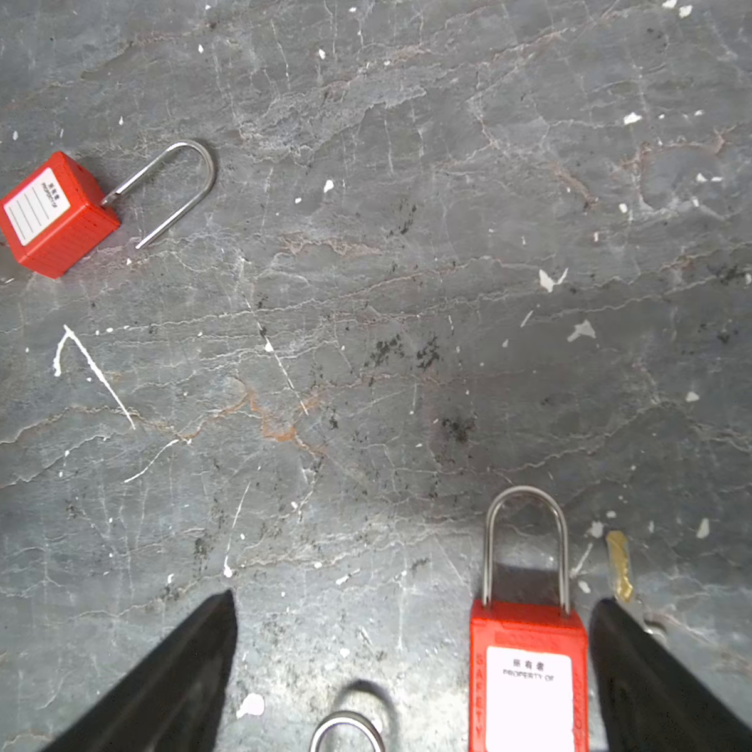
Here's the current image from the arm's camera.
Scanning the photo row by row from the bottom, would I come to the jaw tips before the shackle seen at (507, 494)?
Yes.

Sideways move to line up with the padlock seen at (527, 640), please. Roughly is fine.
The left/right displacement of the padlock seen at (527, 640) relative to the tool tip is 40 mm to the right.

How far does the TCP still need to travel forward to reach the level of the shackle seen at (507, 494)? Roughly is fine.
Moving straight along its axis, the tool tip reaches the level of the shackle seen at (507, 494) after 61 mm.

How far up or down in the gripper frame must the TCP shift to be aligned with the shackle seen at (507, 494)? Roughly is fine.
The up/down offset of the shackle seen at (507, 494) from the tool axis, in the gripper's frame, is 21 mm down.

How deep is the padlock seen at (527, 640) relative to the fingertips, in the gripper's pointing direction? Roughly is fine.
Counting only the direction the gripper points, the padlock seen at (527, 640) is ahead of the jaw tips by 27 mm.

